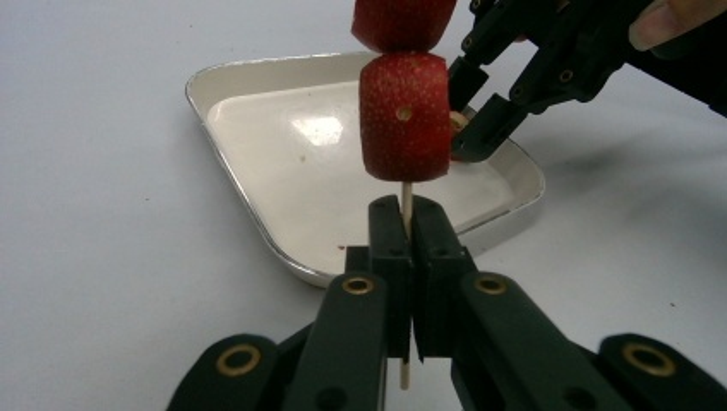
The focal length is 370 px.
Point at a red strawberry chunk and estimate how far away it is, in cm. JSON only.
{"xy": [402, 83], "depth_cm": 7.7}
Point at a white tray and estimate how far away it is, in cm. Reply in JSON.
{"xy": [276, 107], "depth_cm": 21.4}
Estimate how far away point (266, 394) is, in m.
0.05
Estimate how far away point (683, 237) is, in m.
0.21
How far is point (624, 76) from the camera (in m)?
0.39
